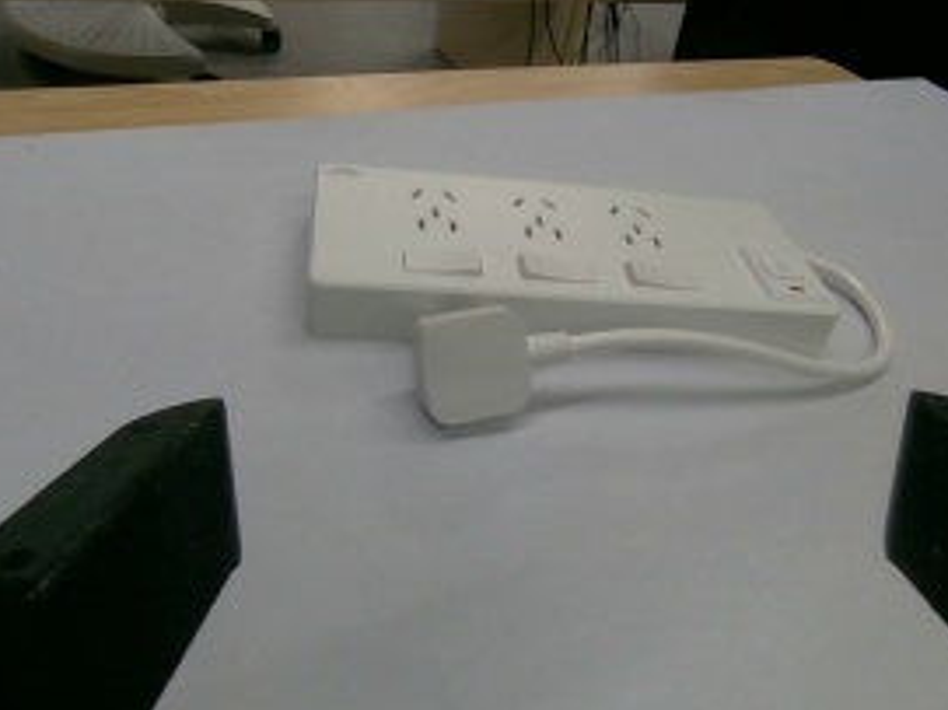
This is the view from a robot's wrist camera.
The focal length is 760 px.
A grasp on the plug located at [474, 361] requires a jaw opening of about 3.7cm.
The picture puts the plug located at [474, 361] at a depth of 24.7cm.
